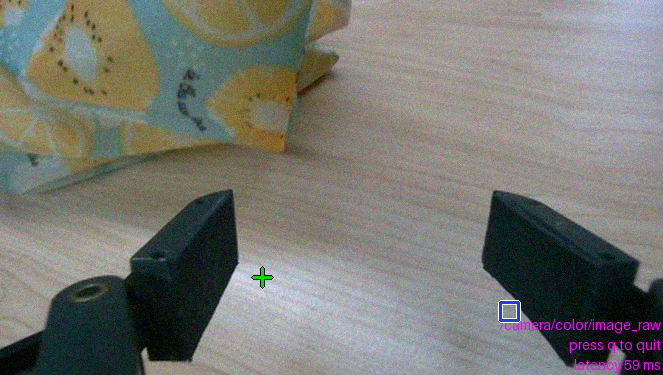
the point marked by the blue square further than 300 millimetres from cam No
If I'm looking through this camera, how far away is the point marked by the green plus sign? About 149 millimetres
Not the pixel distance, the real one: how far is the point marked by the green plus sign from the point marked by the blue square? About 100 millimetres
